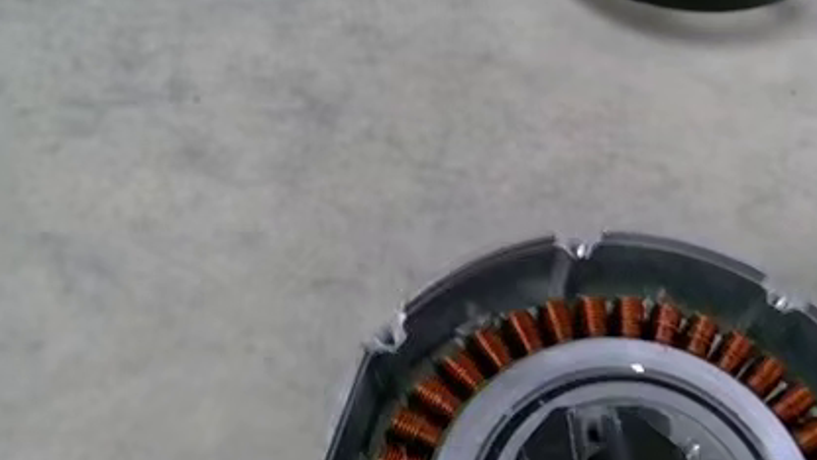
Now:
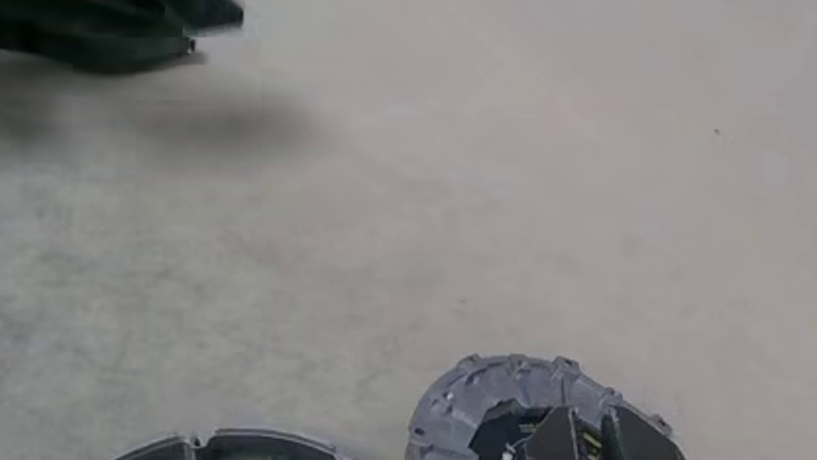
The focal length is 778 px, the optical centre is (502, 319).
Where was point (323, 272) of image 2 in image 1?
[681, 67]
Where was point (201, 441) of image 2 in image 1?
[580, 248]
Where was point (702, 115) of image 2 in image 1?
out of view
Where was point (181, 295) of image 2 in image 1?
[510, 84]
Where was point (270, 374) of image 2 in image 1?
[624, 188]
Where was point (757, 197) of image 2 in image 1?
out of view
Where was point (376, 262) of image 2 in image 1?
[747, 59]
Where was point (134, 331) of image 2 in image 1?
[456, 123]
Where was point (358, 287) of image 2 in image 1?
[728, 89]
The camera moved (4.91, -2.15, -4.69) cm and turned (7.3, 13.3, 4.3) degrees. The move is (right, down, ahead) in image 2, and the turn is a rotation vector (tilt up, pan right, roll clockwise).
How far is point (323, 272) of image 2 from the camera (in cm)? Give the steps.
Same point in image 1: (681, 67)
Lens distortion: small
With the camera's turn undone = (681, 67) rotated by (-7.3, -13.3, -4.3) degrees = (480, 172)
Shift in x = 480 - 323 = 157 px
Pixels from centre = 480 - 502 = -22 px
Depth = (focal length × move right - pixels from centre × move ahead) / shift = (778 × 4.91 - (-22) × (-4.69)) / 157 = (3819.98 - 103.18) / 157 = 3716.8 / 157 = 23.7 cm
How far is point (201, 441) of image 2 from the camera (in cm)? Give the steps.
Same point in image 1: (580, 248)
Lens distortion: small
With the camera's turn undone = (580, 248) rotated by (-7.3, -13.3, -4.3) degrees = (397, 349)
Shift in x = 397 - 201 = 196 px
Pixels from centre = 397 - 502 = -105 px
Depth = (focal length × move right - pixels from centre × move ahead) / shift = (778 × 4.91 - (-105) × (-4.69)) / 196 = (3819.98 - 492.45) / 196 = 3327.53 / 196 = 17.0 cm
